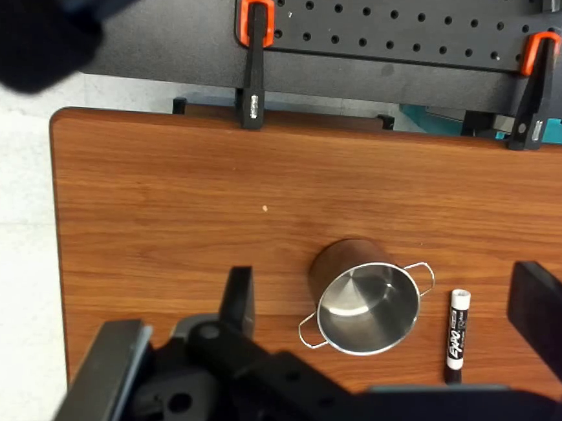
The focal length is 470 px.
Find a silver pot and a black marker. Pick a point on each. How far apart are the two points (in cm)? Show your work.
Silver pot: at (366, 293), depth ≈ 50.4 cm
Black marker: at (460, 297), depth ≈ 51.2 cm
Difference across the image ≈ 10.3 cm
Depth difference = 51.2 − 50.4 = 0.8 cm
Distance = √(difference across the image² + depth difference²) = √(10.3² + 0.8²) = 10.3 cm
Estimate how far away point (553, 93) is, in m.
0.465
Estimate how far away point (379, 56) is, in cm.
42.5
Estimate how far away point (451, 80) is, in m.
0.449
